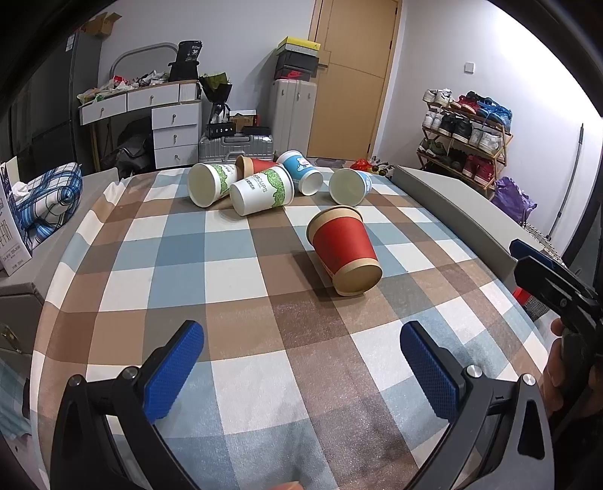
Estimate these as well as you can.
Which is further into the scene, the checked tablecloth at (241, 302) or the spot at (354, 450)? Of the checked tablecloth at (241, 302) and the spot at (354, 450), the one sitting further away is the checked tablecloth at (241, 302).
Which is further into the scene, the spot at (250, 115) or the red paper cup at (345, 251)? Of the spot at (250, 115) and the red paper cup at (345, 251), the one sitting further away is the spot at (250, 115).
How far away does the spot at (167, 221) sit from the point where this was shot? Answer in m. Measured from the camera, the spot at (167, 221) is 0.303 metres away.
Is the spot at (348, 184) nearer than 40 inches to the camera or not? yes
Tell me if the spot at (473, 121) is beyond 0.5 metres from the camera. yes
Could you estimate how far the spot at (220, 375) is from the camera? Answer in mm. Along the camera's viewing axis, the spot at (220, 375) is 156 millimetres out.
